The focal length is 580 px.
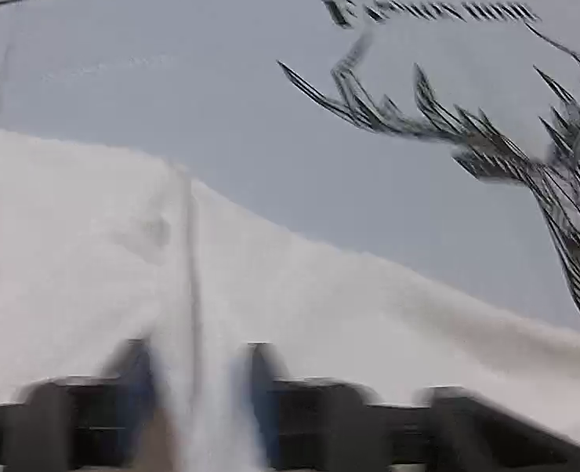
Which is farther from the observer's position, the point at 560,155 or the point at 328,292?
the point at 560,155

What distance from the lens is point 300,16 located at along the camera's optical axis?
30.1cm

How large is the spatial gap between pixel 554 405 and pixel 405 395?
0.044 metres

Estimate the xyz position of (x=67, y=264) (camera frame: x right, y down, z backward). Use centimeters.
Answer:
(-6.8, 0.9, -17.3)

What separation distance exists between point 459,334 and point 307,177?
0.098 metres

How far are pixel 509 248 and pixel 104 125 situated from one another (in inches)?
7.01

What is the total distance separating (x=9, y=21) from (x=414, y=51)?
23.0 cm

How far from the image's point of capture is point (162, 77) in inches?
10.58

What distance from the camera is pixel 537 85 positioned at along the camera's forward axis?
276 mm

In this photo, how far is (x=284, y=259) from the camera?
6.84 inches

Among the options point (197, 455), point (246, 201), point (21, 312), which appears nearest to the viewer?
point (197, 455)

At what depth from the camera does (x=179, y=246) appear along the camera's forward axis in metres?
0.175

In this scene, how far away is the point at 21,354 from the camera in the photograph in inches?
6.06

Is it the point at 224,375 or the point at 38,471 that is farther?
the point at 224,375

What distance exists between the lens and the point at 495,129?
0.254m

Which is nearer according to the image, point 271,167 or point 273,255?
point 273,255

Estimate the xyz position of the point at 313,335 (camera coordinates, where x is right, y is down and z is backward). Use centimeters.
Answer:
(0.7, 2.7, -15.9)

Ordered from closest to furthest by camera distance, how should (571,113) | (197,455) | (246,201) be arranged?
(197,455)
(246,201)
(571,113)

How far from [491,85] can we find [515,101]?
0.015 meters

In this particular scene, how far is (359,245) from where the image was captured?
0.702ft

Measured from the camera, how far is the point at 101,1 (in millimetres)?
310

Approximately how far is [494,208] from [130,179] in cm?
14.1

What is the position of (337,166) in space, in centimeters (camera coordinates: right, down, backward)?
(1.9, -2.8, -23.7)
